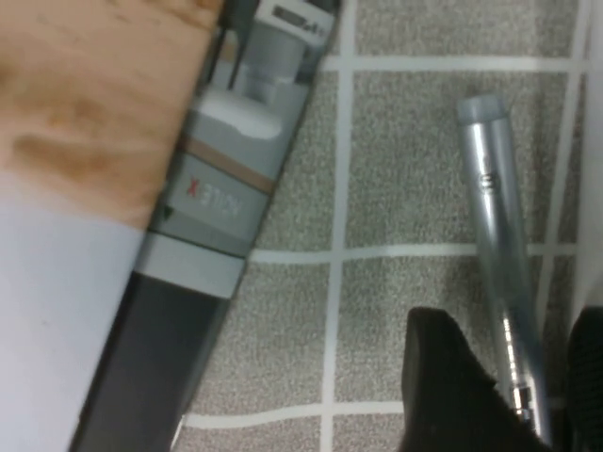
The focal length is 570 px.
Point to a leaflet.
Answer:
(86, 236)

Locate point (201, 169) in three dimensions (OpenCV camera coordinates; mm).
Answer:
(-19, -13, 114)

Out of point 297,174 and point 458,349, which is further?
point 297,174

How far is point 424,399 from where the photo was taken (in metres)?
0.077

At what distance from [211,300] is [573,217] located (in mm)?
81

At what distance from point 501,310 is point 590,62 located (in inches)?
2.10

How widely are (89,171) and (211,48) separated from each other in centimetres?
3.4

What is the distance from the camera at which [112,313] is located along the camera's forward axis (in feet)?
0.391

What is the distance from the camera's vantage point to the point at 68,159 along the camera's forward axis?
4.37 inches

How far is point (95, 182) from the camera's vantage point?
4.42 inches

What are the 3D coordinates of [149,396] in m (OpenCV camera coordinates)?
(-0.032, 0.036, 0.127)

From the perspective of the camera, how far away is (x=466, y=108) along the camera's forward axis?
11.6 cm

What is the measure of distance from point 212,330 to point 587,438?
78mm

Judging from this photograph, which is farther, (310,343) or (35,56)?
(310,343)

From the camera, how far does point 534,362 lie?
12.6cm

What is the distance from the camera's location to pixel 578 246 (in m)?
0.127

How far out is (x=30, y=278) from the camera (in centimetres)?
11.7

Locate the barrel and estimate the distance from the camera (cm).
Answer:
(513, 325), 12.4 cm
